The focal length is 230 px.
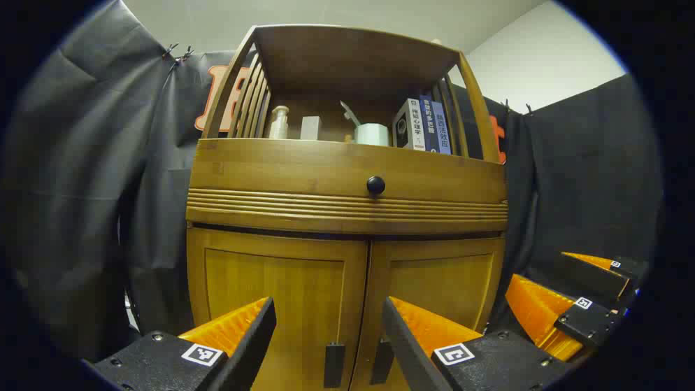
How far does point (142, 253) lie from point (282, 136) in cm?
58.0

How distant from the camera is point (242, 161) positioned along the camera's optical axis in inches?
10.92

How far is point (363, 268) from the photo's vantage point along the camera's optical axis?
11.43 inches

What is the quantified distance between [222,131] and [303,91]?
0.325 meters

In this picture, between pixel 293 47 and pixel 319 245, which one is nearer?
pixel 319 245

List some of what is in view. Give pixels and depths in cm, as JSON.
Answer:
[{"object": "black knob", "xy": [375, 185], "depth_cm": 28.3}, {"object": "bottle", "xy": [279, 122], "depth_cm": 54.5}, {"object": "wooden shoe cabinet", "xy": [344, 189], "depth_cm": 28.9}, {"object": "cup", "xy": [372, 133], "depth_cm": 47.5}]

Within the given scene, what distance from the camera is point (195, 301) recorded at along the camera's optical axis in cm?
24.8

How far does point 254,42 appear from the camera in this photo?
0.437 m

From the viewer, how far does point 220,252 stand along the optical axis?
0.858ft

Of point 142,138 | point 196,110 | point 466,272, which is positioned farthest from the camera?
point 196,110

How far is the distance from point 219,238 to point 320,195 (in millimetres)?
153

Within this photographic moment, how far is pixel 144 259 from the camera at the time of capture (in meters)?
0.432

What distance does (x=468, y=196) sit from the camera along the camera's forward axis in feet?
1.026

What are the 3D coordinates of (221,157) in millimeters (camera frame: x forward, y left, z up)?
(274, 174, 61)

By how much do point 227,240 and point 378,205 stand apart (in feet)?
0.688

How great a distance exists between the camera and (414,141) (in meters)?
0.547

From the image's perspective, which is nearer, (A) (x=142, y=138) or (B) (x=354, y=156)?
(B) (x=354, y=156)

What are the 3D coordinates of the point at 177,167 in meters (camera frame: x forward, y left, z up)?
(0.563, 0.539, 0.104)
